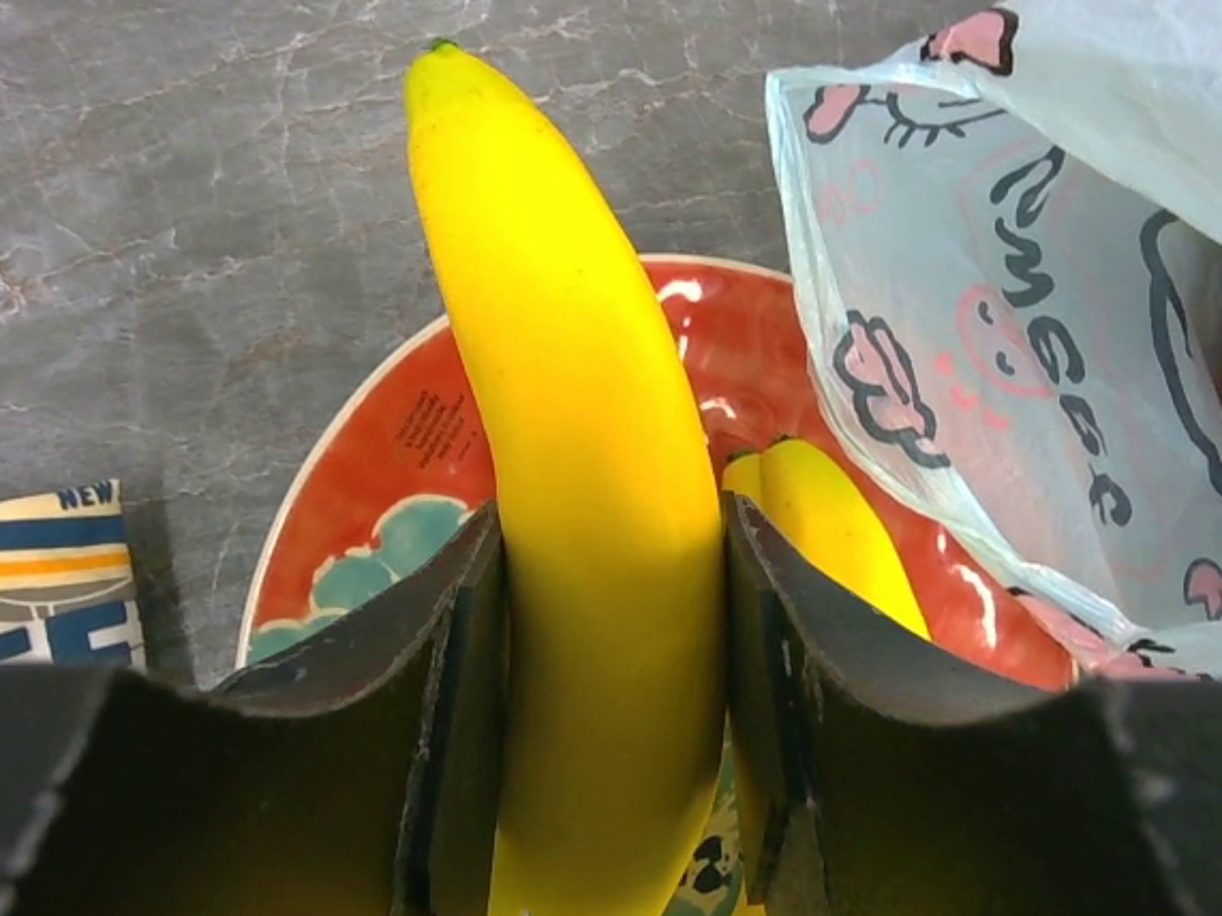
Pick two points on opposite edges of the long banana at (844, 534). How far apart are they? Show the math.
Real span ≈ 4.7 cm
Endpoints: (762, 452), (918, 608)
Apparent span = √((918 − 762)² + (608 − 452)²) = 221 px
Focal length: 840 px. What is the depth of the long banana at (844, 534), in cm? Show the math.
Depth = focal length × real span / apparent span = 840 × 4.7 / 221 = 17.9 cm
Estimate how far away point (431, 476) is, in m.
0.219
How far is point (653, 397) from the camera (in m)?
0.117
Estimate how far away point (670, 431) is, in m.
0.118
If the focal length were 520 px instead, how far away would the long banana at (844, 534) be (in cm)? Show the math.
Depth = focal length × real span / apparent span = 520 × 4.7 / 221 = 11.1 cm
